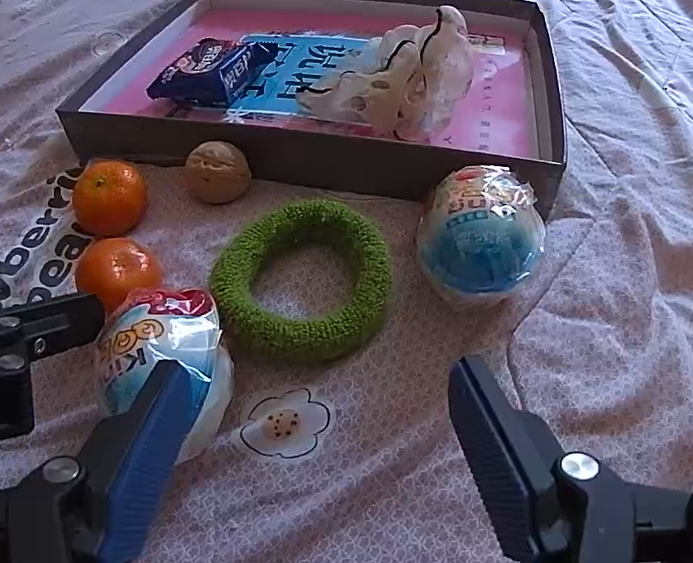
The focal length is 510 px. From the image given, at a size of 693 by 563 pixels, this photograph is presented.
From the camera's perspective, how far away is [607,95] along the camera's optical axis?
0.32 meters

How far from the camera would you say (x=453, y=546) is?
0.512 feet

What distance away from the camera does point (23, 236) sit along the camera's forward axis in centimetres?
24.4

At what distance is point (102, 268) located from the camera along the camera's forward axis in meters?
0.20

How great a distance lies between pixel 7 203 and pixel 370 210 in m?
0.22

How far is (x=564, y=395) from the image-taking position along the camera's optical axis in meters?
0.18

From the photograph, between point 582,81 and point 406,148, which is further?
point 582,81

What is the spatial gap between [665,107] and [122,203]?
13.96 inches

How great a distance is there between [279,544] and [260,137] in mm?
188

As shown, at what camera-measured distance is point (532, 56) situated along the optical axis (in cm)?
33.3

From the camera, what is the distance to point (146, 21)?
401mm

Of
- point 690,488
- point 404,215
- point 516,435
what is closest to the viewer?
point 516,435

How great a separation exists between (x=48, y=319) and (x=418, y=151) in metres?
0.17

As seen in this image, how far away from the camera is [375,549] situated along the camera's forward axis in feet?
0.52

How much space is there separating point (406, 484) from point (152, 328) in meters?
0.10

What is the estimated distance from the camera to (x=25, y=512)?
6.3 centimetres

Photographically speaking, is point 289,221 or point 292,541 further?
point 289,221

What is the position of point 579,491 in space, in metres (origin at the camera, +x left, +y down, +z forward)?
(-0.039, 0.036, 0.074)

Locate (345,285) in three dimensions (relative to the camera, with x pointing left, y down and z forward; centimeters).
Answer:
(0.1, 0.2, 21.8)

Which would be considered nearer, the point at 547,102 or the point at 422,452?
the point at 422,452

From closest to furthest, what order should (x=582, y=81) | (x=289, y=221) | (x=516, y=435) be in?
(x=516, y=435)
(x=289, y=221)
(x=582, y=81)

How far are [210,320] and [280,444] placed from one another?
53 mm

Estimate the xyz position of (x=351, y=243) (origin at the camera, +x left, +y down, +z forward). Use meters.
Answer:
(-0.002, -0.016, 0.214)
